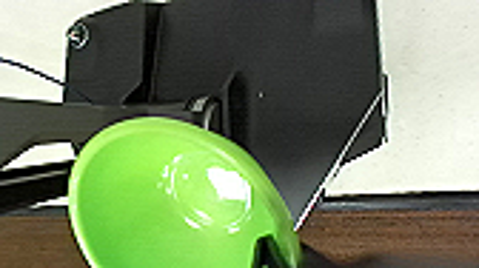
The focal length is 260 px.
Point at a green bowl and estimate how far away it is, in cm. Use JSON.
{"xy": [178, 192], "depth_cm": 17.1}
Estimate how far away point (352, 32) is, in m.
0.39
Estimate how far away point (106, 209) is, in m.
0.15
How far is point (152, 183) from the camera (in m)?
0.17
